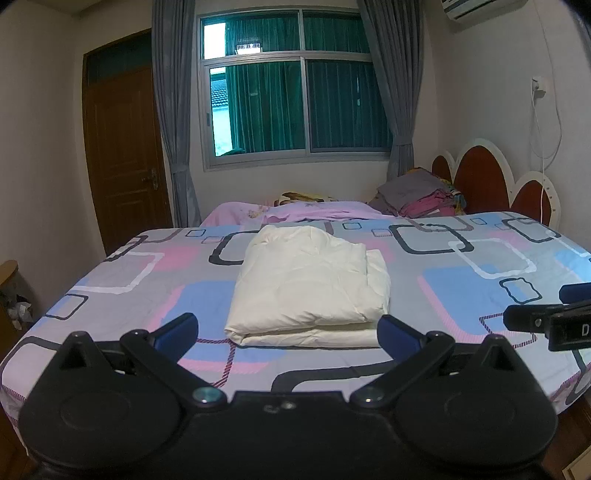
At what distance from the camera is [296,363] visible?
388 mm

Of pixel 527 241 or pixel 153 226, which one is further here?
pixel 153 226

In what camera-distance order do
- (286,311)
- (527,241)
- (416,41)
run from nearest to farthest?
(286,311)
(527,241)
(416,41)

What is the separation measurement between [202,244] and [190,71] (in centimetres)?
175.1

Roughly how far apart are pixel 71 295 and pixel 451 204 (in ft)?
6.657

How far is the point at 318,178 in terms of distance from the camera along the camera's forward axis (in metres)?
2.204

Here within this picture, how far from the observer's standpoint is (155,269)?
67.8 centimetres

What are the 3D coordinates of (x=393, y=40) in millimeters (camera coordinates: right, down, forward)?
(854, -1779, 1681)

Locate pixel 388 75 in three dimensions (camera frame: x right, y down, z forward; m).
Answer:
(0.797, -1.443, 1.816)

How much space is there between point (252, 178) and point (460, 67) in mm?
1954

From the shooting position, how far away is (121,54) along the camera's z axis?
158.1 cm

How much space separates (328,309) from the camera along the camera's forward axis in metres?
0.396

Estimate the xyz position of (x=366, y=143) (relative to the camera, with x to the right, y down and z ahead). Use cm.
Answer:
(64.1, -92.7, 216.3)

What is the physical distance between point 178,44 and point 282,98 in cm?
98.8

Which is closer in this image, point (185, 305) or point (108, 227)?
point (185, 305)

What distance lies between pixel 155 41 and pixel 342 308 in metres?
2.363

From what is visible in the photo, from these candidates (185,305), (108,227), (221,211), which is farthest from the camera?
(108,227)

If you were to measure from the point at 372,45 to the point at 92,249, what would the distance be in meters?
3.097

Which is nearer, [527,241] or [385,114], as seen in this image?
[527,241]

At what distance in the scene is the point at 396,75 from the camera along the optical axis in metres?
1.817

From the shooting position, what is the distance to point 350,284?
426mm

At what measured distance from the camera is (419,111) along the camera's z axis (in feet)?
6.498

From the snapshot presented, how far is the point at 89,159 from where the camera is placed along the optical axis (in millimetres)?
1910
